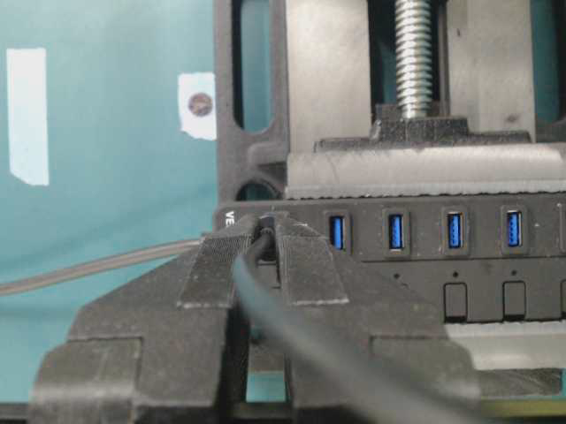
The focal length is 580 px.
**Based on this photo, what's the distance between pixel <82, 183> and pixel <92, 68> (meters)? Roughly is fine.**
0.05 m

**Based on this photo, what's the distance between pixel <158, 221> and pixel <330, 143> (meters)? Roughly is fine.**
0.09 m

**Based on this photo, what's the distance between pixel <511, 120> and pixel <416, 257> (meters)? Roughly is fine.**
0.07 m

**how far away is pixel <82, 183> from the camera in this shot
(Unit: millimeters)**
262 mm

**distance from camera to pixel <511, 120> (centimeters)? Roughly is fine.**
23 cm

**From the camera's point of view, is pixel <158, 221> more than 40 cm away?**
no

